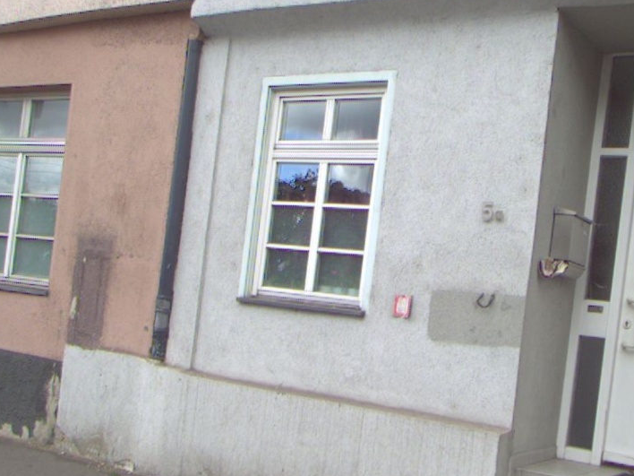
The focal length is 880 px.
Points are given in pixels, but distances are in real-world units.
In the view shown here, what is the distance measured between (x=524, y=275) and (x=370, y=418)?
1.38m

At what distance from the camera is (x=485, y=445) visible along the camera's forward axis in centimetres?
537

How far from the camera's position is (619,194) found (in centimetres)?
740

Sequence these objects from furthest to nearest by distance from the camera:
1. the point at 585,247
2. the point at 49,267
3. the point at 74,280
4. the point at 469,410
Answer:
the point at 49,267, the point at 74,280, the point at 585,247, the point at 469,410

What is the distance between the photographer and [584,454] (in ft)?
19.8

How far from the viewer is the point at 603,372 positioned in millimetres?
7268

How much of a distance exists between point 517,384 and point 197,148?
3.29 metres

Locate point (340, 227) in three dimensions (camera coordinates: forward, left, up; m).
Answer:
(6.90, -0.19, 0.07)

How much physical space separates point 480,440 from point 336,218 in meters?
2.22

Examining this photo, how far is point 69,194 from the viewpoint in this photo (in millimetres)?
8065

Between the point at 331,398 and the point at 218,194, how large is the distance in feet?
6.27

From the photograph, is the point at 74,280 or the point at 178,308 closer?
the point at 178,308

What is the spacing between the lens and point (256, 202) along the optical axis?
6.98 meters

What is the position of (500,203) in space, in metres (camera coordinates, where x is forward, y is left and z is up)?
(5.75, -1.20, 0.21)

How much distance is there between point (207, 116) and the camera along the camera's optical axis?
733 cm

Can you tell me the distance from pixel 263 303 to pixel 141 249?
1.34 m

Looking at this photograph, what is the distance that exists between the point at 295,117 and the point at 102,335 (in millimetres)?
2396

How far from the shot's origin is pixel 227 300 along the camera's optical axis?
7010 millimetres

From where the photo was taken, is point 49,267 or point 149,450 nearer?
point 149,450

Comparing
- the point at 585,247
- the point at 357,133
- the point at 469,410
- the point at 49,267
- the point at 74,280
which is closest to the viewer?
the point at 469,410

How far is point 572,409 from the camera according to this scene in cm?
611

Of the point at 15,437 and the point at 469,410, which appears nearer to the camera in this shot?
the point at 469,410

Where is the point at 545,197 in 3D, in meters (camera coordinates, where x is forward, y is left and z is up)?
(5.66, -1.48, 0.25)
